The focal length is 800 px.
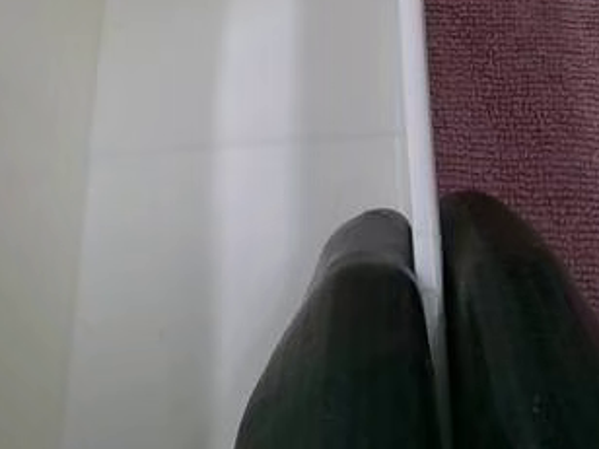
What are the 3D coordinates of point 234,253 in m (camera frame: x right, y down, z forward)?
(-0.011, 0.005, 0.137)

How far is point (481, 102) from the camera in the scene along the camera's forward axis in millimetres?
135

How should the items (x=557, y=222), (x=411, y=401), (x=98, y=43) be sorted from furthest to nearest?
(x=98, y=43), (x=557, y=222), (x=411, y=401)

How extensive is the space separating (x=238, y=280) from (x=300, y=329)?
0.06 metres

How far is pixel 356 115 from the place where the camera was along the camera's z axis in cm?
14.1

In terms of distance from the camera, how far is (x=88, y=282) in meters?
0.14

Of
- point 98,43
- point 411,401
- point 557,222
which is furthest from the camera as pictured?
point 98,43

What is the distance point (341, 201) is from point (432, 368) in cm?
7.0

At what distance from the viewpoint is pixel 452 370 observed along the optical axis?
6.9cm

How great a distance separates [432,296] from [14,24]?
0.10 m

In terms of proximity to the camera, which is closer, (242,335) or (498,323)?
(498,323)

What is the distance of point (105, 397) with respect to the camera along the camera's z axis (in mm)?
132

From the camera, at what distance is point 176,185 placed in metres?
0.14

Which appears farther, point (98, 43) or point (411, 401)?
point (98, 43)

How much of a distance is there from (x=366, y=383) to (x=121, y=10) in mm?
122

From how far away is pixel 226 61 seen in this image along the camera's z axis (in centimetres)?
15.2

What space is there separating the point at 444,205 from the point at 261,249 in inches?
1.94

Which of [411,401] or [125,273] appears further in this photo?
[125,273]

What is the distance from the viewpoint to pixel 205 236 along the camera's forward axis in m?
0.14

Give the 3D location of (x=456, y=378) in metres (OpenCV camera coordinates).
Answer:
(0.013, 0.013, 0.067)

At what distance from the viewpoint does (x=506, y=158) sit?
0.13m

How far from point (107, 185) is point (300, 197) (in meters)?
0.04

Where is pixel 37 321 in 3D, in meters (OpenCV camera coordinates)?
(-0.041, 0.015, 0.130)
